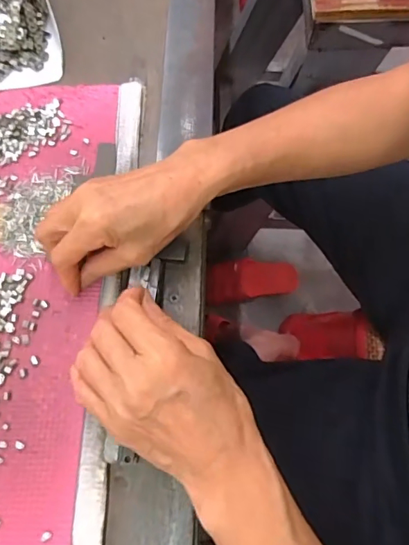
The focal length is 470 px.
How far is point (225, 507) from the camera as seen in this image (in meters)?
0.289

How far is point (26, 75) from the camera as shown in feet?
1.413

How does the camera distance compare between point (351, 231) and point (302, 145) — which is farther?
point (351, 231)

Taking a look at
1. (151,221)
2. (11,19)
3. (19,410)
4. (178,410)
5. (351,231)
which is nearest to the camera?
(178,410)

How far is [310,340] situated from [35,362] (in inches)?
23.75

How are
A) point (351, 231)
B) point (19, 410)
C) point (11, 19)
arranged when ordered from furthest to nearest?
point (351, 231)
point (11, 19)
point (19, 410)

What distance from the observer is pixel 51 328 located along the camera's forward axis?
365 millimetres

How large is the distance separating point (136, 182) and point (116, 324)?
9.5 cm

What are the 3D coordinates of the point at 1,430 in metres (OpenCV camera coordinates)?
(-0.144, 0.108, 0.346)

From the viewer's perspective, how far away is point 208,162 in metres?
0.322

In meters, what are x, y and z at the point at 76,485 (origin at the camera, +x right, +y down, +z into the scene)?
(-0.087, 0.138, 0.339)

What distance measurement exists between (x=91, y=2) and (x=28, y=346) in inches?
14.29

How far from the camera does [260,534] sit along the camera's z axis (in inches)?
11.27

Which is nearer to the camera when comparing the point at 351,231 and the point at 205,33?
the point at 205,33

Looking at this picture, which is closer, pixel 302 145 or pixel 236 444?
pixel 236 444

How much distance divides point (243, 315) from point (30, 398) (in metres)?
0.732

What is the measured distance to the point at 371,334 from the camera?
0.621 meters

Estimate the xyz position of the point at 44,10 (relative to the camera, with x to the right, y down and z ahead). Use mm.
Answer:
(-164, -267, 430)

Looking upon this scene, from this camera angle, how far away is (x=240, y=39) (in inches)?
35.48

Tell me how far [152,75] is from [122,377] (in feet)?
0.958

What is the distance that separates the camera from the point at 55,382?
1.167 feet

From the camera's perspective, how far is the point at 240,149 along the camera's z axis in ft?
1.080

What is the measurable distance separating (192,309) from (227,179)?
0.111 m
